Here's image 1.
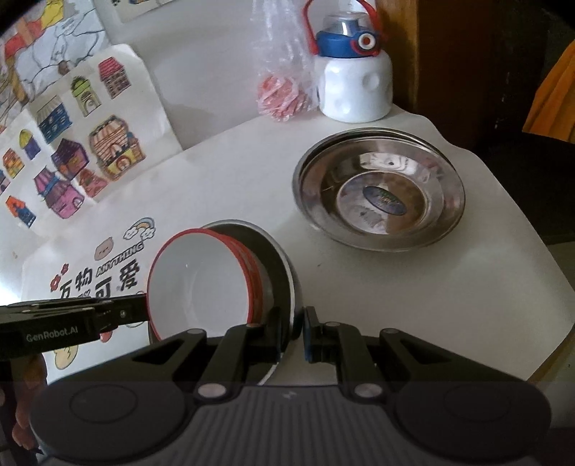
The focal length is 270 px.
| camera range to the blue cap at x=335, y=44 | 25 cm. |
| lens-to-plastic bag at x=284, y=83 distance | 31 cm. |
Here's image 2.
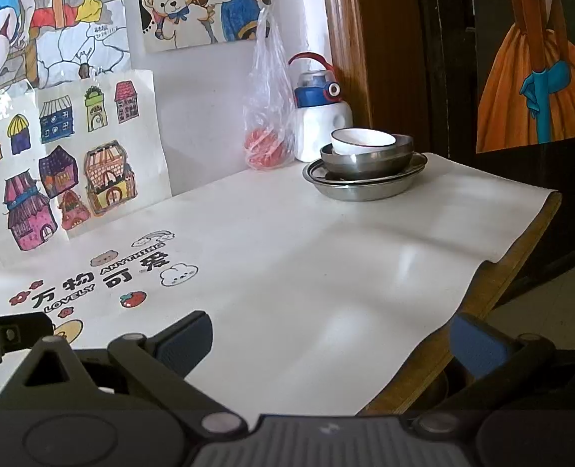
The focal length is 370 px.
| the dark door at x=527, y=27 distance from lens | 73 cm. |
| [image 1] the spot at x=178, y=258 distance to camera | 16 cm. |
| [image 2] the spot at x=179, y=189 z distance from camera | 62 cm. |
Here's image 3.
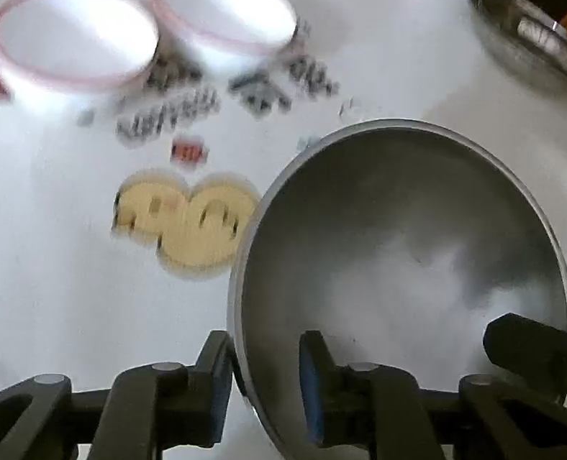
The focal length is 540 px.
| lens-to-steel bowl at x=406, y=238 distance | 19 cm. |
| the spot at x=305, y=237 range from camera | 17 cm. |
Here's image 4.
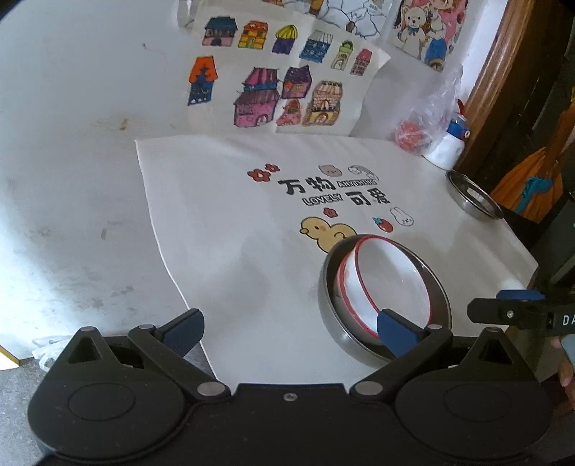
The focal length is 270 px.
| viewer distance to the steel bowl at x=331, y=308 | 18 cm. |
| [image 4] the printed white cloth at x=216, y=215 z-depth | 28 cm. |
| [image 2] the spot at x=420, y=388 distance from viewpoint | 20 cm. |
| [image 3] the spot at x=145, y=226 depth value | 24 cm. |
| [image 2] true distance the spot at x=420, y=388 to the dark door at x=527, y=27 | 101 cm. |
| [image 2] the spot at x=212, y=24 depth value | 57 cm. |
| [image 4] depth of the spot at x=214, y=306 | 21 cm. |
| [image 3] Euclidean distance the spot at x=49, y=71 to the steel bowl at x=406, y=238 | 20 cm. |
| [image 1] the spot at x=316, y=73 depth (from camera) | 28 cm. |
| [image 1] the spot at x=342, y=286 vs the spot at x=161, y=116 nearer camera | The spot at x=342, y=286. |
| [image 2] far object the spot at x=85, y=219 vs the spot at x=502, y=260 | The spot at x=85, y=219. |
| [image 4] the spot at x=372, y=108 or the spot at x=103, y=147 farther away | The spot at x=372, y=108. |
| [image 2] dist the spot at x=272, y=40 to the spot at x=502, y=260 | 48 cm. |
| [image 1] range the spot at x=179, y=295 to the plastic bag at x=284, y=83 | 30 cm. |
